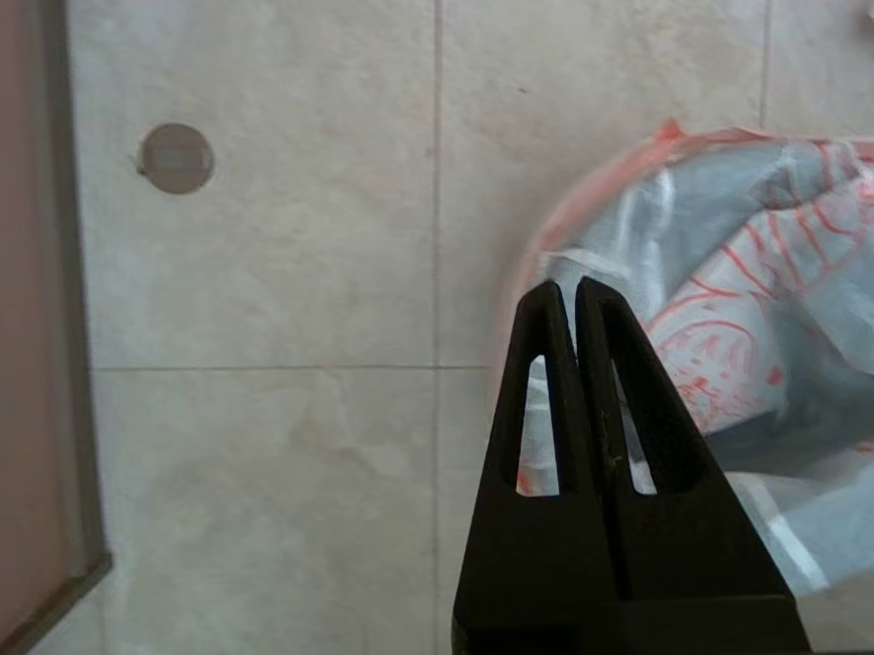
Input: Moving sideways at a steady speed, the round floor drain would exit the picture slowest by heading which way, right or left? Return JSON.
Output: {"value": "right"}
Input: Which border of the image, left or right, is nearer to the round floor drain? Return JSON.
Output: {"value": "left"}
